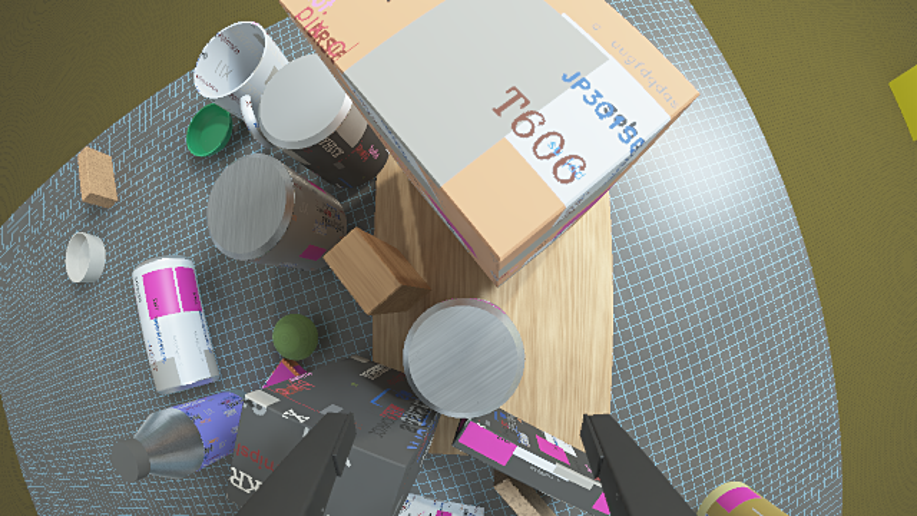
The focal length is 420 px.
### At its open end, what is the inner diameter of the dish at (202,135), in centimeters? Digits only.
5.6

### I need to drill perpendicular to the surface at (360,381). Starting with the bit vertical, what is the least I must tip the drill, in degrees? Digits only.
90

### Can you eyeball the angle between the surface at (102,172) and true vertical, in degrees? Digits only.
0

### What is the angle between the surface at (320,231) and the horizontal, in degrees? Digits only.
90

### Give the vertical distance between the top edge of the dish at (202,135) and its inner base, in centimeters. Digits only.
1.5

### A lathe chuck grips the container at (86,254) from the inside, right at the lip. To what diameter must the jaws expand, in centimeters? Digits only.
6.0

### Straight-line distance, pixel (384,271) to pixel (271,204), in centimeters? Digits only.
9.0

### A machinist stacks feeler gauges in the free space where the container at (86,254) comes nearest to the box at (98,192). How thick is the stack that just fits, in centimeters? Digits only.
3.8

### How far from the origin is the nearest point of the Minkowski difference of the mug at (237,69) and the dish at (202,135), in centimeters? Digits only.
0.8

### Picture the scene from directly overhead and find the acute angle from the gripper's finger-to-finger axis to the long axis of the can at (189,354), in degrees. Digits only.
72

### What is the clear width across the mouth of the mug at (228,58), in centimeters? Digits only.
7.5

